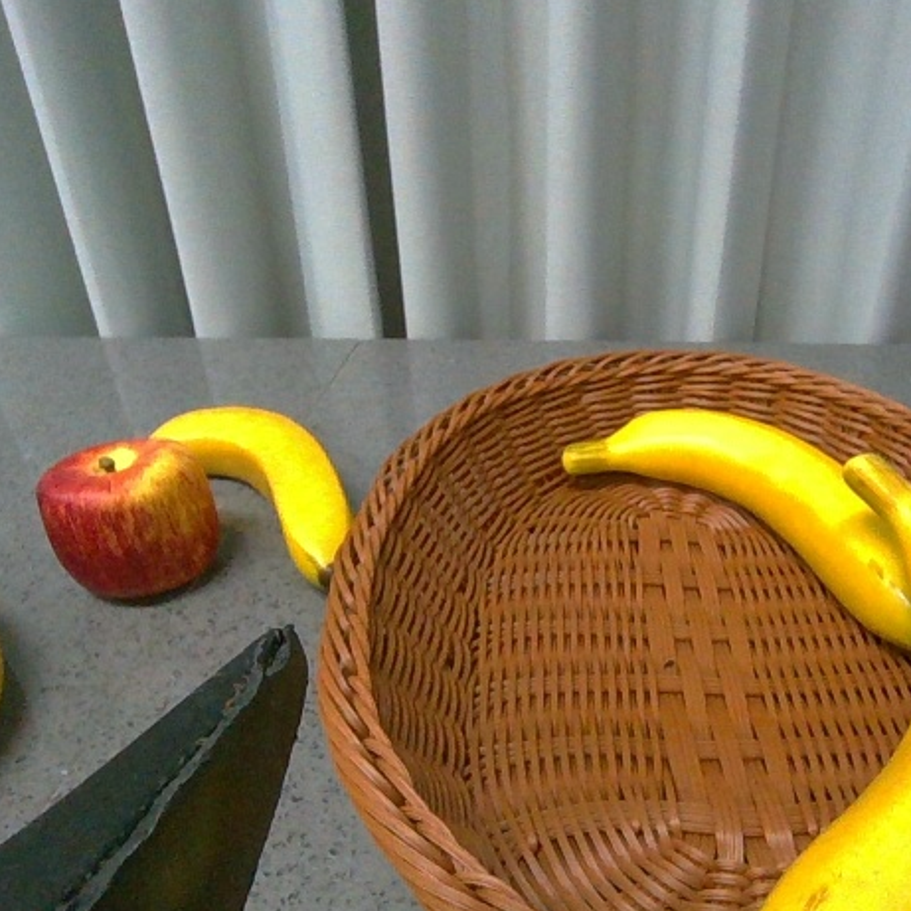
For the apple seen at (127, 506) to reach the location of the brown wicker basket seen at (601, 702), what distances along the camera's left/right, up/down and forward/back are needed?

19.1 cm right, then 6.8 cm down, then 3.8 cm back

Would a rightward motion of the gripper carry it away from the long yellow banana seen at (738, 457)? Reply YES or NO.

NO

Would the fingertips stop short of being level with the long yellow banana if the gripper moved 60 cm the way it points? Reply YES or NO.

NO

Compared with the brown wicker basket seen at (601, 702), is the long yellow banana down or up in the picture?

up

